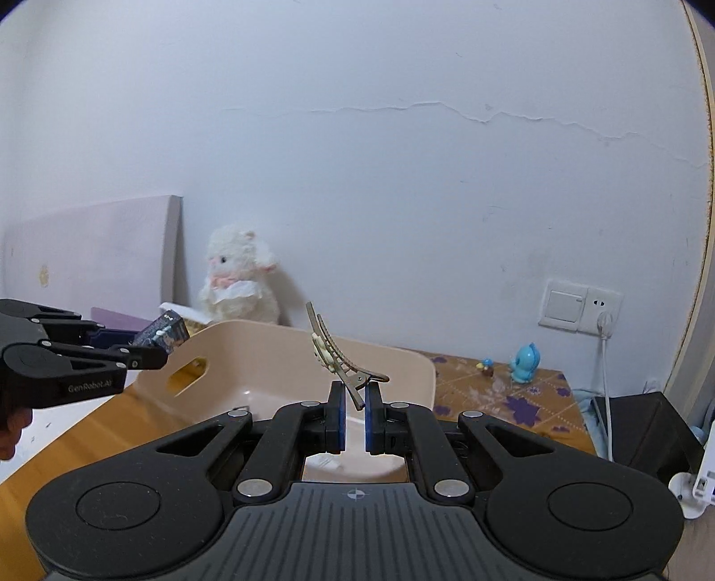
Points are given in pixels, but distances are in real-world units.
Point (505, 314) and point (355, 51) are 57 cm apart.
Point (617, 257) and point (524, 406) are 34 cm apart.
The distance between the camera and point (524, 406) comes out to 47 cm.
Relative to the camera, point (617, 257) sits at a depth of 48 cm.
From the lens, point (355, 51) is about 48 cm away.
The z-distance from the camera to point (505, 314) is 58 cm.
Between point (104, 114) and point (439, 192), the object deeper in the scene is point (104, 114).
